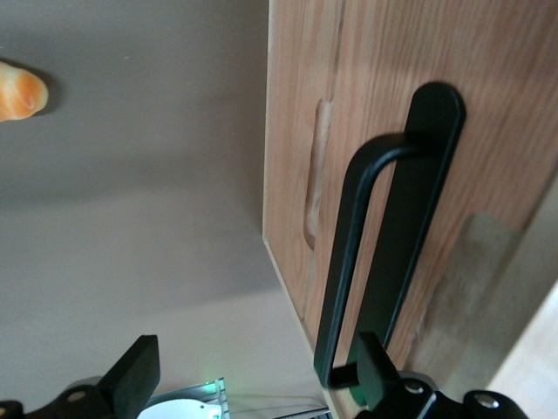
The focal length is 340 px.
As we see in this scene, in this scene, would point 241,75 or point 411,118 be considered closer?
point 411,118

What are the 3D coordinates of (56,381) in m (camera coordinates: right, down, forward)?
(-0.338, 0.250, 0.505)

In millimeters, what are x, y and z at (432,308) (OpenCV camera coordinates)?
(67, 42, 149)

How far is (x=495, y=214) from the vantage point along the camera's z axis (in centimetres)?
11.3

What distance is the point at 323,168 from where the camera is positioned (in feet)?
0.81

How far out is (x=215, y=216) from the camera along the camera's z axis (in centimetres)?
43.3

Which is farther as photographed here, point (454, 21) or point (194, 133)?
point (194, 133)

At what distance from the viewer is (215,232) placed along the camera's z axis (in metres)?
0.45

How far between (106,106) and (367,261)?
0.29 m

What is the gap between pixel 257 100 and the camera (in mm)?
372

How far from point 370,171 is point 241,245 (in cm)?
35.4

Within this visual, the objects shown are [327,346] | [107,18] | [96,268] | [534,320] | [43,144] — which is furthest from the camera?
[96,268]

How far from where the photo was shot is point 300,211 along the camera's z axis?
0.30 metres

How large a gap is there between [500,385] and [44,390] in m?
0.62

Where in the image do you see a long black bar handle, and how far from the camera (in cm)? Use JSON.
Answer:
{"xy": [397, 249], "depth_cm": 16.3}

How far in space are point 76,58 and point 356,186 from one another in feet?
0.99

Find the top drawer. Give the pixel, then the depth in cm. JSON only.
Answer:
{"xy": [487, 114], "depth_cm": 11.2}

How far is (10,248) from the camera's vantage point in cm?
37.9

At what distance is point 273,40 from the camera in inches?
13.02
